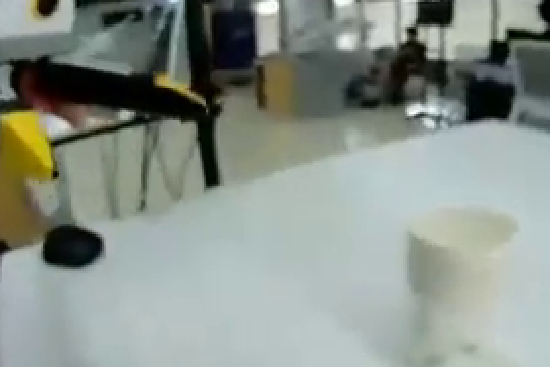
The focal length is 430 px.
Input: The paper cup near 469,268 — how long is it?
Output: About 0.096 m.
